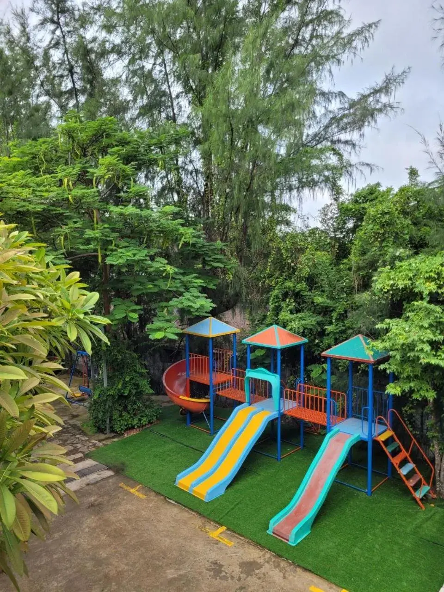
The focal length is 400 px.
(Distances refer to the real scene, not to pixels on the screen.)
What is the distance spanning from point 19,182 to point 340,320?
240 inches

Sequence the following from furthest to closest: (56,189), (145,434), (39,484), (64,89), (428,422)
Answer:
(64,89), (145,434), (56,189), (428,422), (39,484)

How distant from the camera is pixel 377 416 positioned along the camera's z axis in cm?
563

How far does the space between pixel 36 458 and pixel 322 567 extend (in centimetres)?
355

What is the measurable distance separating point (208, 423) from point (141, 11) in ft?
29.8

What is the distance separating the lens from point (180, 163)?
9.45 m

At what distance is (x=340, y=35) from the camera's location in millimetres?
8719

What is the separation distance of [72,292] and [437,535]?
5.01 metres

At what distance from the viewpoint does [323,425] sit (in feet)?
22.0

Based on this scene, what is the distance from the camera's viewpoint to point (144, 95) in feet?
31.3

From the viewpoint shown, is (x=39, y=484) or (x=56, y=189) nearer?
(x=39, y=484)

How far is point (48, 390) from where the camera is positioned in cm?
261

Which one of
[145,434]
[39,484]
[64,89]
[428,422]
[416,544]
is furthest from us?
[64,89]

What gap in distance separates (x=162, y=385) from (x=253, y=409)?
419cm

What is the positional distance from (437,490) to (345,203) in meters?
5.37

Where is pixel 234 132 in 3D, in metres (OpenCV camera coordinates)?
(0.25, -3.30, 8.06)

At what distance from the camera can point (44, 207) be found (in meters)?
6.53

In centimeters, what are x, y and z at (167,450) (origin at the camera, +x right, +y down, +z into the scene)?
(-99, 280, 721)

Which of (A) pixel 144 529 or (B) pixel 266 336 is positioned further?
(B) pixel 266 336

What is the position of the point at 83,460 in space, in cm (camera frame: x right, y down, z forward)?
(-238, 284, 687)

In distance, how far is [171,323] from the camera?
23.8 feet

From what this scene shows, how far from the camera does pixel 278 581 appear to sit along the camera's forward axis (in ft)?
13.4
